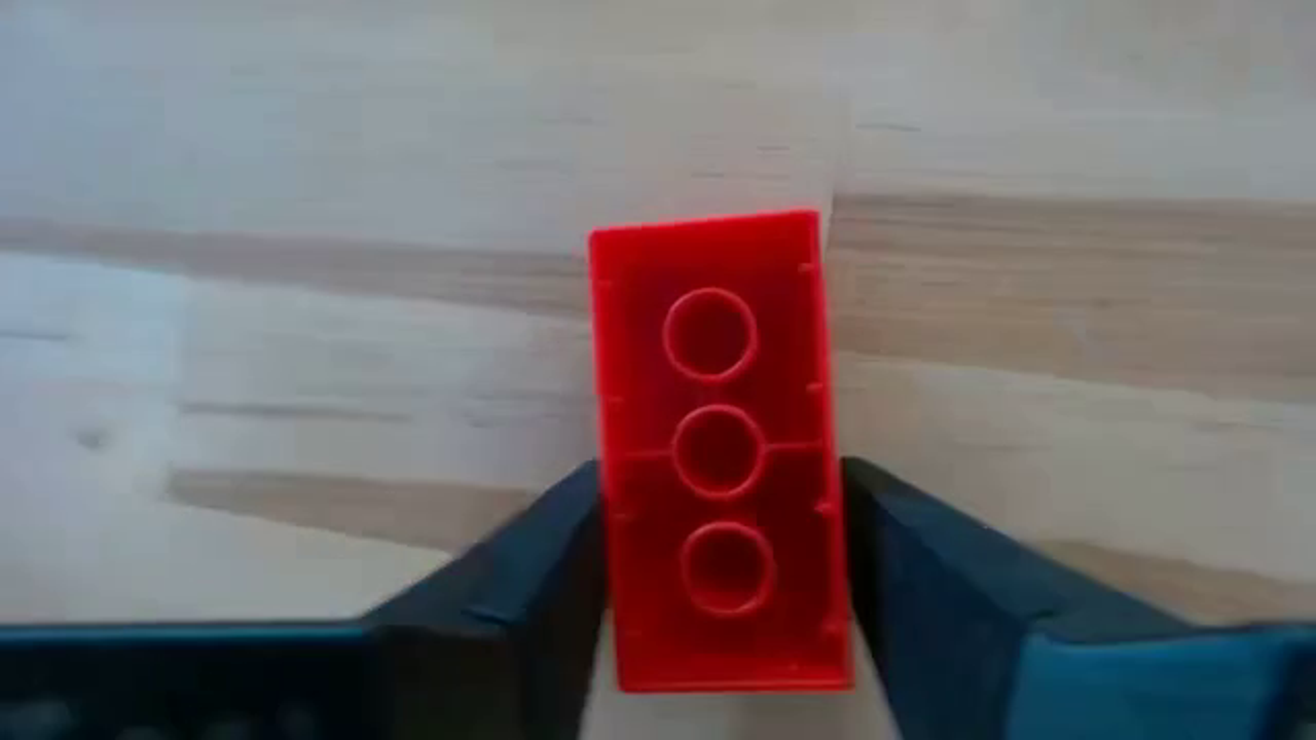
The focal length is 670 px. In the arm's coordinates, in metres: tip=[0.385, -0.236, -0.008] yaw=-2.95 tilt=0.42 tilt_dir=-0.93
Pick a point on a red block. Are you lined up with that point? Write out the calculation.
Red block: at (718, 445)
Going straight down, the gripper lands at: (734, 486)
Gap right in the picture ≈ 0.000 m
Gap up in the picture ≈ 0.008 m
Picture right, in the arm's axes = (cos(yaw), sin(yaw)) = (cos(-2.95), sin(-2.95)) = (-0.982, -0.190)
Picture up, in the arm's axes = (-sin(yaw), cos(yaw)) = (0.190, -0.982)
Move = gap right · picture right + gap up · picture up = 0.000 · (-0.982, -0.190) + 0.008 · (0.190, -0.982) = (0.002, -0.008) m
Goal = tip + move = (0.385, -0.236) + (0.002, -0.008) = (0.387, -0.244) m
Length of the move = √(0.002² + (-0.008)²) = 0.008 m
Lined up (within 0.02 m)? 0.008 < 0.02, so yes
